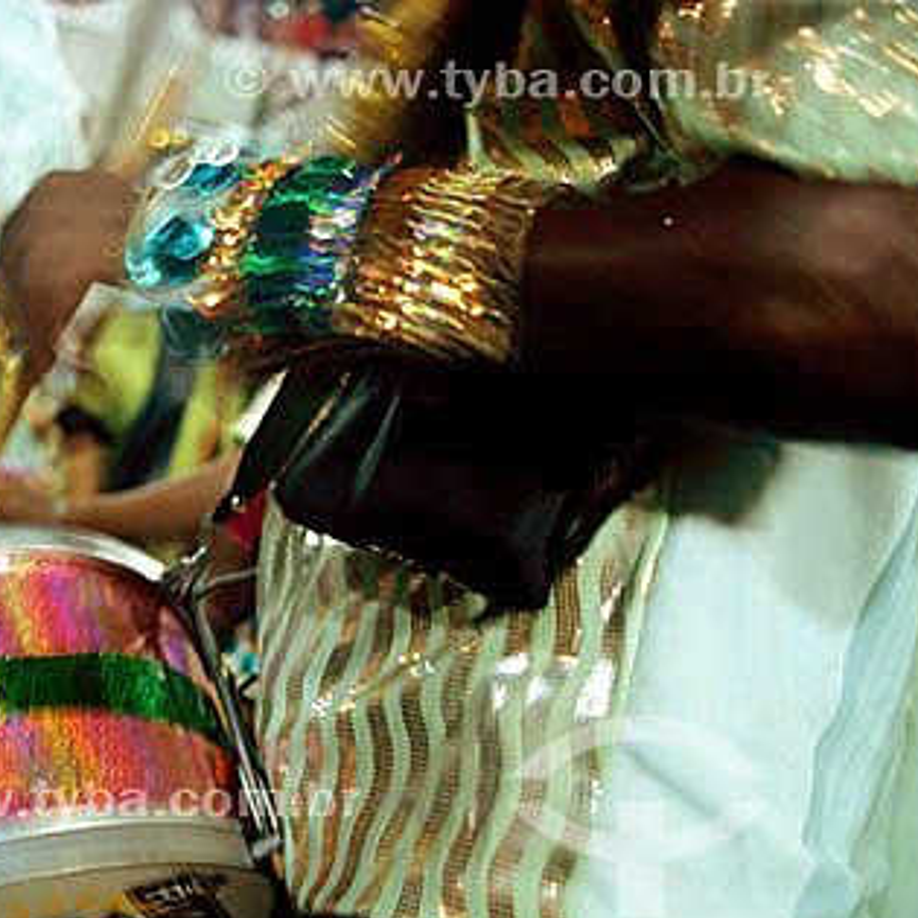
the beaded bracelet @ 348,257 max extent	8 inches
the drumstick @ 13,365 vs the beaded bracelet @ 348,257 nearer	the beaded bracelet
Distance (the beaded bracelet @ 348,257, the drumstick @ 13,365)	20 inches
